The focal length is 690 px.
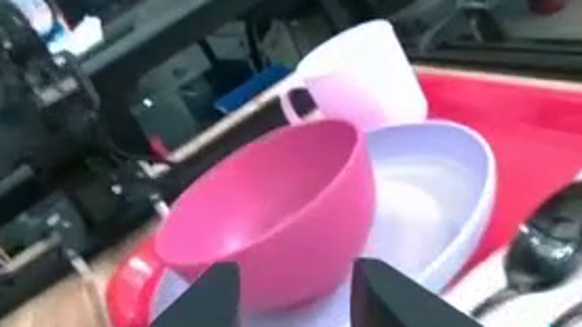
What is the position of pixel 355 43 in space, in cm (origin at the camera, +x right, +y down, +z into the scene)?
(5.4, -10.3, 60.1)

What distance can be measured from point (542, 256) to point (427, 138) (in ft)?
0.57

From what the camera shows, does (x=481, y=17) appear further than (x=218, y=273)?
Yes

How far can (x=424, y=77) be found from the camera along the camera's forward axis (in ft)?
2.15

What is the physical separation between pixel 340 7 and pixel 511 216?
3113 mm

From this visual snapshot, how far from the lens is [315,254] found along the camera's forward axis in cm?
38.4

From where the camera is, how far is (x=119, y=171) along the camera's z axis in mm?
789

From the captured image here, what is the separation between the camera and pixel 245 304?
0.40 metres

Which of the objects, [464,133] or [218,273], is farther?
[464,133]

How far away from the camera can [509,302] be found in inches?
13.79

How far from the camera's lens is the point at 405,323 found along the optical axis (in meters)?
0.08

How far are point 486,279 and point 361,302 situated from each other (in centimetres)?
29.3

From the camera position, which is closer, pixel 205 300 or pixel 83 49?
pixel 205 300

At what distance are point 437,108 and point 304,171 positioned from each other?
0.20 m

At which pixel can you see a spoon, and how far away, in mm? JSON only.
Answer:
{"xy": [559, 239], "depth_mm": 357}

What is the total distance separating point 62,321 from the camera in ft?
2.13

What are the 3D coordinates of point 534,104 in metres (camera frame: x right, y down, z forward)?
(0.176, -0.043, 0.518)

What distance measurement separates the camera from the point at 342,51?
60.2 cm
